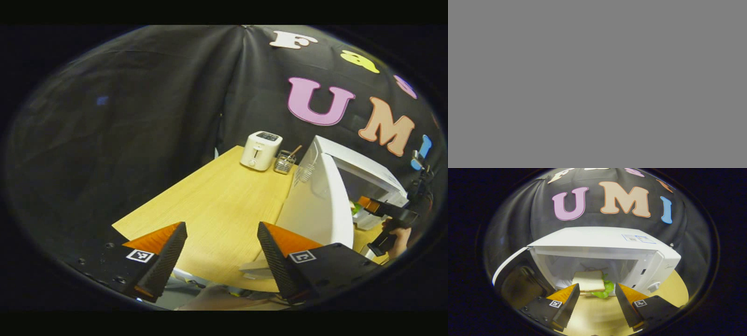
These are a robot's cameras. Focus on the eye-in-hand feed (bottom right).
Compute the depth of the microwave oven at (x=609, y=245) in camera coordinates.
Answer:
Approximately 13.9 cm.
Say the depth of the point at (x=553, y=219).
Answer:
Approximately 41.3 cm.
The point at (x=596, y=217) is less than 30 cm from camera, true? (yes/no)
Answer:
No.
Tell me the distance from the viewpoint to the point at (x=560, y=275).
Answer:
Approximately 29.0 cm.
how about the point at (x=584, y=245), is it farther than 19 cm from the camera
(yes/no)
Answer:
No.
